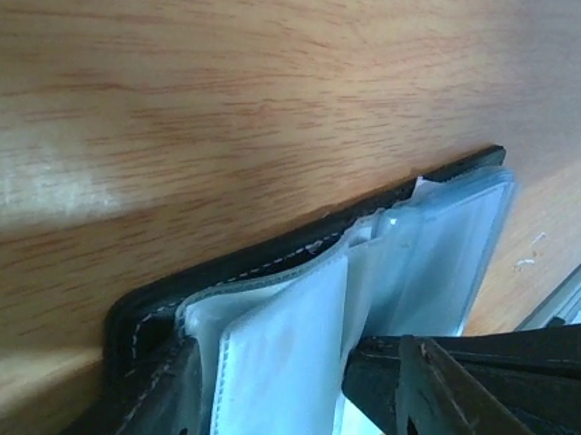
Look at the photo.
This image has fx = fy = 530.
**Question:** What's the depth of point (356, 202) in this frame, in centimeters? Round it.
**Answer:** roughly 13 cm

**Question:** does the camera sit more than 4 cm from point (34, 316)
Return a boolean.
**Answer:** true

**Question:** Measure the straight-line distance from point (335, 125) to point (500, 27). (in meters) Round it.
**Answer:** roughly 0.08 m

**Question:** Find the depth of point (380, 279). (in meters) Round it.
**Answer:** roughly 0.14 m

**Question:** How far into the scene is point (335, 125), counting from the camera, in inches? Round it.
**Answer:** roughly 4 in

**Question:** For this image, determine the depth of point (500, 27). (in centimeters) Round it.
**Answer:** roughly 15 cm

